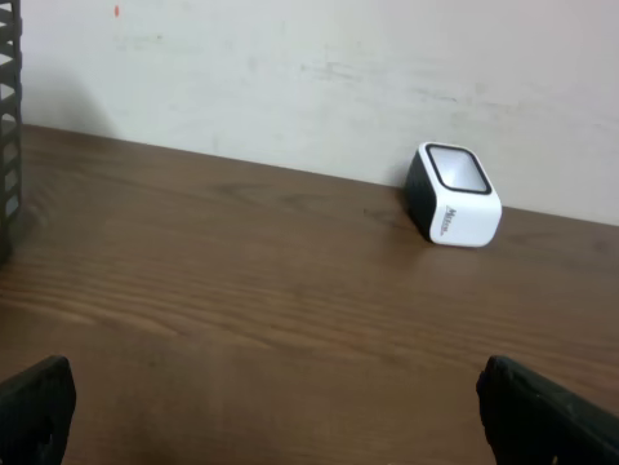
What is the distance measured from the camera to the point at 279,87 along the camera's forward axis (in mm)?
547

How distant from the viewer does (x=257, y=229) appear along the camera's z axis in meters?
0.455

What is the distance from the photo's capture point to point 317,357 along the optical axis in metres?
0.324

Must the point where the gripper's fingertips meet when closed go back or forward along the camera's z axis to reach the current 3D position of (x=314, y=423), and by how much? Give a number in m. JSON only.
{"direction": "forward", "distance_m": 0.181}

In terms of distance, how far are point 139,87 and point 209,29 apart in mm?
120

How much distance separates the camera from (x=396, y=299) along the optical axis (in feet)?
1.344

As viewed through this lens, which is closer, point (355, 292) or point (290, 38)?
point (355, 292)

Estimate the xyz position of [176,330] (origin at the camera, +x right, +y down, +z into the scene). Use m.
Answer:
(-0.102, 0.074, 0.311)

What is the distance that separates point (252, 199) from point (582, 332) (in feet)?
1.227

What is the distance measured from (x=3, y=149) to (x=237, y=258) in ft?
0.695

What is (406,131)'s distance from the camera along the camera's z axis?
59.0cm

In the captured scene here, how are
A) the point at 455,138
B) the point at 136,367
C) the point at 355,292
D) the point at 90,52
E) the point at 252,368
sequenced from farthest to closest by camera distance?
the point at 455,138, the point at 90,52, the point at 355,292, the point at 252,368, the point at 136,367

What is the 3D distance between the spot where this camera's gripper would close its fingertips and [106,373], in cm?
22.0

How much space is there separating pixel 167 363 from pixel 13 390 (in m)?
0.225

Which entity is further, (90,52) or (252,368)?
(90,52)

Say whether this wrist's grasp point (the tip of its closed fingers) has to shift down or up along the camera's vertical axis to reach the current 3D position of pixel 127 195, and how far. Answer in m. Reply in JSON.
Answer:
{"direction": "up", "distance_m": 0.075}

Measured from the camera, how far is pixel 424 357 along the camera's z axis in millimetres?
352

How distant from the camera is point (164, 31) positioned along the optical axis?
500 millimetres

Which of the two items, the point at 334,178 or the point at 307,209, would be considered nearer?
the point at 307,209

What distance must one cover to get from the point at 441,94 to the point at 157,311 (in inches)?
17.84

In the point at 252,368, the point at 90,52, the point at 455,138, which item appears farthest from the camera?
the point at 455,138

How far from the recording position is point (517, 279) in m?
0.493

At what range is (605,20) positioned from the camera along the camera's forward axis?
21.04 inches

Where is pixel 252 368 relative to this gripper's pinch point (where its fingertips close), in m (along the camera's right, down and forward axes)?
(-0.033, 0.064, 0.205)

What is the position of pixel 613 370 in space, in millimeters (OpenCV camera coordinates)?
(270, 123, 395)

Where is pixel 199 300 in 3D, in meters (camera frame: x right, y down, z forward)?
(-0.093, 0.057, 0.344)

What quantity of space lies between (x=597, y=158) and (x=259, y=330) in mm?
571
